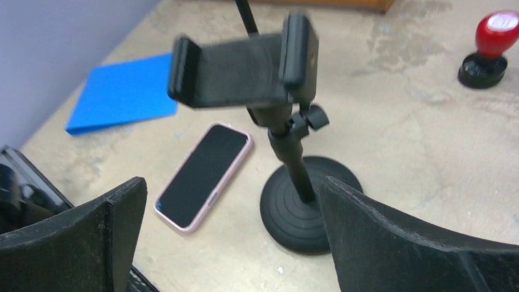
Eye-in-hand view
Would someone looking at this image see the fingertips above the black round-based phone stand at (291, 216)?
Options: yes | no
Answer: yes
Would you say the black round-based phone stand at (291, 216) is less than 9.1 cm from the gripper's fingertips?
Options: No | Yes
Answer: No
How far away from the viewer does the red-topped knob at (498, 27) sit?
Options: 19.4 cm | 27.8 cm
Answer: 27.8 cm
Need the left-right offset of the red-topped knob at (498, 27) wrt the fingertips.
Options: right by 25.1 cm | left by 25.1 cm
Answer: right by 25.1 cm
